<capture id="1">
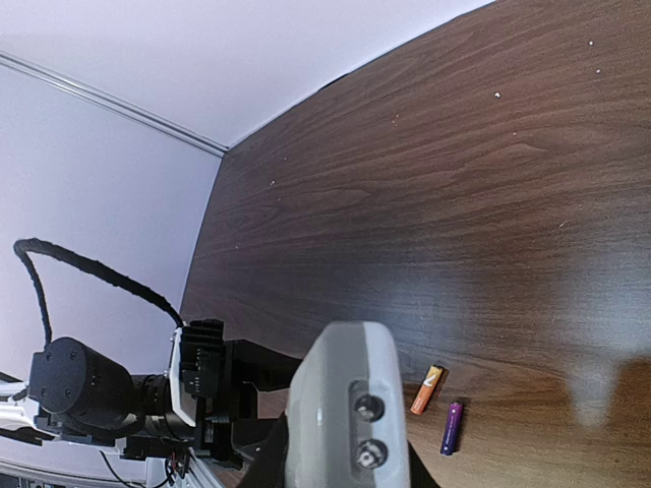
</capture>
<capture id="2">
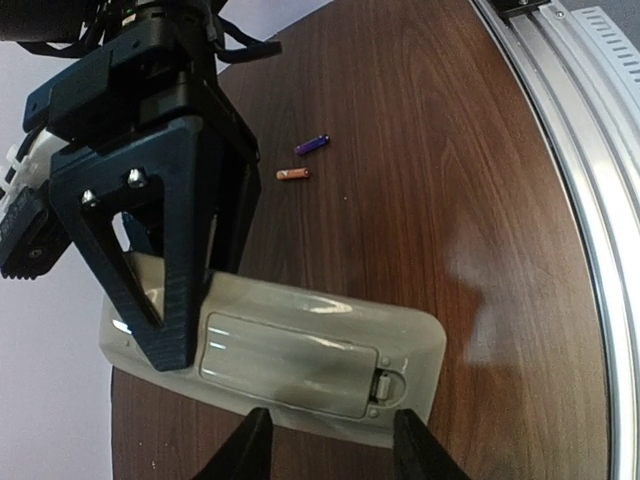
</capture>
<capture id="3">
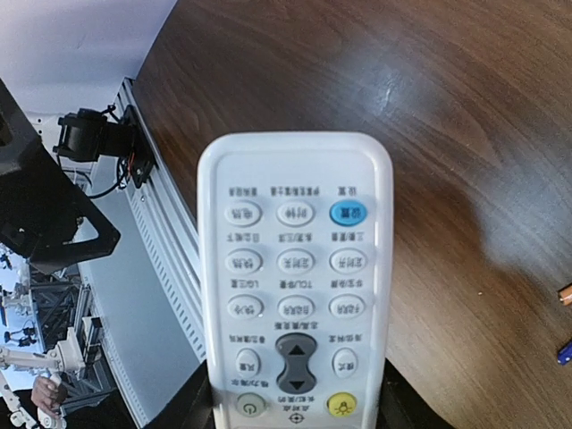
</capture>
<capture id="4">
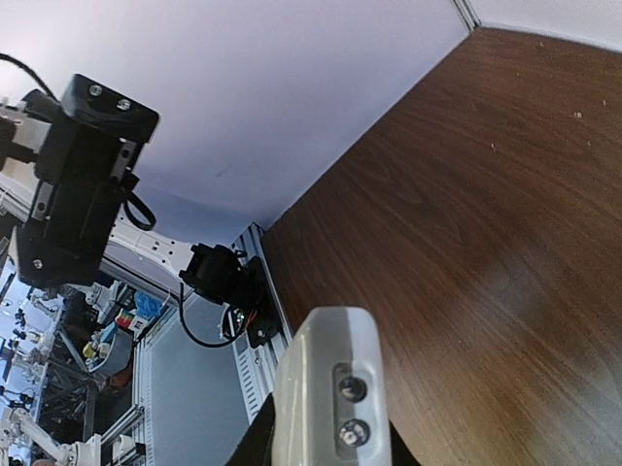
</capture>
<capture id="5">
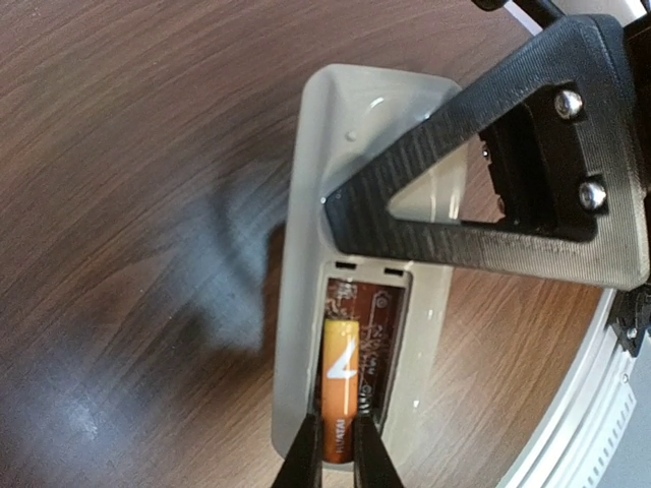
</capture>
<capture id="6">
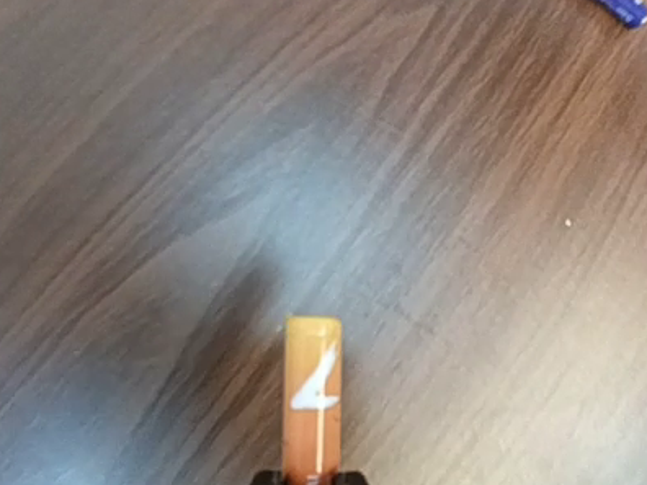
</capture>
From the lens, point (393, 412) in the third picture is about 62 millimetres away.
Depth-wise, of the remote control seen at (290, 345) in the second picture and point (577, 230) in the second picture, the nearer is the remote control seen at (290, 345) in the second picture.
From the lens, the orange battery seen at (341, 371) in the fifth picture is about 91 millimetres away.
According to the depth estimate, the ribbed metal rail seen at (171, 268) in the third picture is 412 millimetres from the camera.
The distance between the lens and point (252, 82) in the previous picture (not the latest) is 210 millimetres.
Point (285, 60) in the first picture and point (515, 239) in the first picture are 509 millimetres apart.
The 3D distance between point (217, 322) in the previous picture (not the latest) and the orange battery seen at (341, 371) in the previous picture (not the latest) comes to 105 millimetres.
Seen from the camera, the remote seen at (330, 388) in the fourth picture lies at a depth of 56 millimetres.
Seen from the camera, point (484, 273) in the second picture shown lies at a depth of 233 millimetres.
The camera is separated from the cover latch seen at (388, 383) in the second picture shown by 97 millimetres.
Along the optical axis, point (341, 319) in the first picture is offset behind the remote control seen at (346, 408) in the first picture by 317 millimetres.
